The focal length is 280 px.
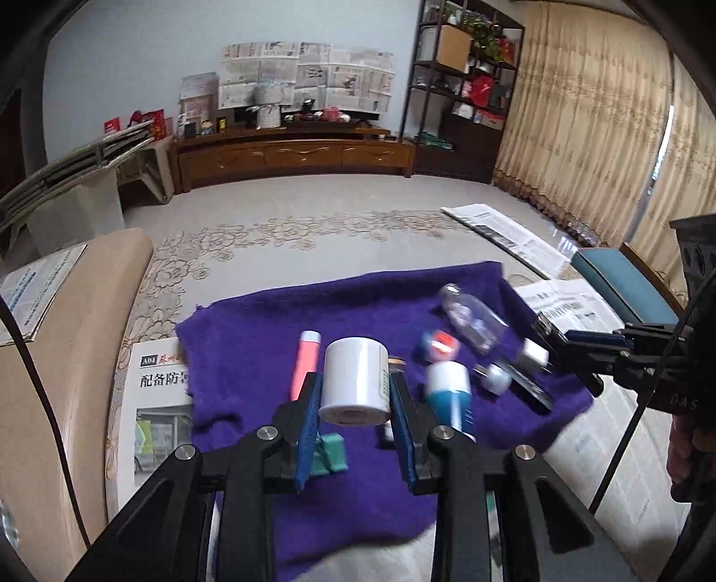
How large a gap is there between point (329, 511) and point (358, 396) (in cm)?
11.3

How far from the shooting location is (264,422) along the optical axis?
0.19 m

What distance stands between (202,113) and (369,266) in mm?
2170

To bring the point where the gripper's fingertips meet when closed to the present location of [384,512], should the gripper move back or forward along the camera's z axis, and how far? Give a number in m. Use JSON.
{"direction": "forward", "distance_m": 0.020}

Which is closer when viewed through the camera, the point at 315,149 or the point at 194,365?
the point at 194,365

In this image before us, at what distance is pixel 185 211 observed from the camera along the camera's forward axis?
1.35 m

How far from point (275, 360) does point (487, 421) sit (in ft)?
0.64

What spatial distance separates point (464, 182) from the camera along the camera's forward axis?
90.09 inches

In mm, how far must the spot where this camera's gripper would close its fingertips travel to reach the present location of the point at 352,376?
28

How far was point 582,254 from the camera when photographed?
2.345ft

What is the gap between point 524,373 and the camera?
23.8 centimetres

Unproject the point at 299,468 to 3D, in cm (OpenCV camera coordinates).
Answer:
(-1.6, 4.6, 7.1)

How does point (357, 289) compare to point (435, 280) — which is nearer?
point (357, 289)

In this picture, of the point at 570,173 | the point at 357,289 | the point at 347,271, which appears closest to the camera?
the point at 357,289

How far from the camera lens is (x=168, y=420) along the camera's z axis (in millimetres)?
179

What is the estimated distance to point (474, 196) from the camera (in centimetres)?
200.4

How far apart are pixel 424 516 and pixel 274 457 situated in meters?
0.12

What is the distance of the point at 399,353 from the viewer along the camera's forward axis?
25.3 centimetres

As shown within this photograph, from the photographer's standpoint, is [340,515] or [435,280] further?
[435,280]

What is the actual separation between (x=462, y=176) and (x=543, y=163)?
0.85 m

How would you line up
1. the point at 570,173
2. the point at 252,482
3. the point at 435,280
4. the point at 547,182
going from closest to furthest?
the point at 252,482, the point at 435,280, the point at 570,173, the point at 547,182

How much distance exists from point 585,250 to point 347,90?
1.85 meters

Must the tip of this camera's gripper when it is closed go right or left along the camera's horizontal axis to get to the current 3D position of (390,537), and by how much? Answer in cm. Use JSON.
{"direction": "right", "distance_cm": 2.1}

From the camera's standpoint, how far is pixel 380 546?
0.443 ft

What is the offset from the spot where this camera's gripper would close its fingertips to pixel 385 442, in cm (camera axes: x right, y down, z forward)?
(2.4, 6.2, 5.6)

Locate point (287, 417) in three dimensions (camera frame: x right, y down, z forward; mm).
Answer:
(-24, 38, 92)

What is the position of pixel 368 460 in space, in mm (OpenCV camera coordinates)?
(11, 108, 179)
